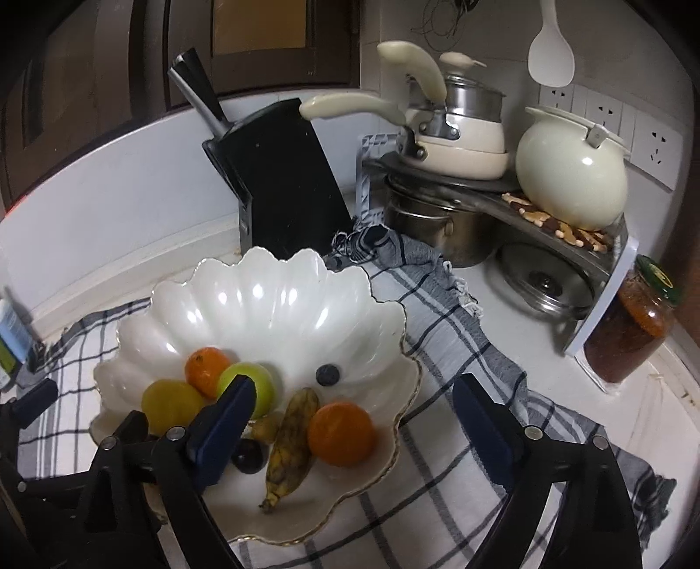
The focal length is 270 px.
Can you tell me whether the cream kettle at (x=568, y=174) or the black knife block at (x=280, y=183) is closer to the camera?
The cream kettle, I think.
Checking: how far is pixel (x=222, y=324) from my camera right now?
Its depth is about 281 mm.
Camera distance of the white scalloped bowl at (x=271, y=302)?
The camera is 289 mm from the white scalloped bowl at (x=271, y=302).
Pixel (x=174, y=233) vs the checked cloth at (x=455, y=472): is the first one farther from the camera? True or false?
true
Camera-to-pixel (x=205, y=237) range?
Looks like 385 mm.
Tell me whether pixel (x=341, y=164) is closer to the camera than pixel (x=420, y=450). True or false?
false
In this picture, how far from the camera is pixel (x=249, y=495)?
Approximately 153 mm.
